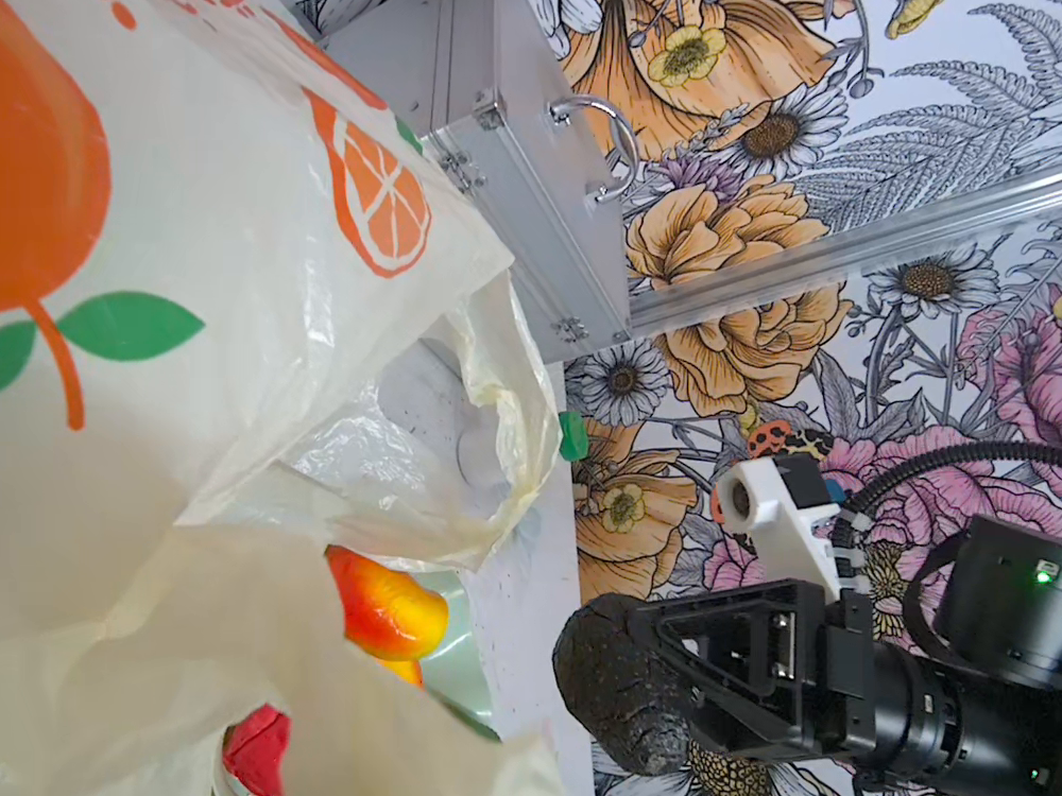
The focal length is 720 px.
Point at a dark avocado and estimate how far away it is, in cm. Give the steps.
Pixel: (624, 691)
Endpoints: (574, 717), (669, 668)
Size in the image = √((669 - 574)² + (717 - 668)²) = 107 px
True size ≈ 4.7 cm
Distance = focal length × true size / size in the image = 720 × 4.7 / 107 = 31.6 cm
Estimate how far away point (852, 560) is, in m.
0.37
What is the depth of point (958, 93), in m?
0.68
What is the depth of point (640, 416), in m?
0.95
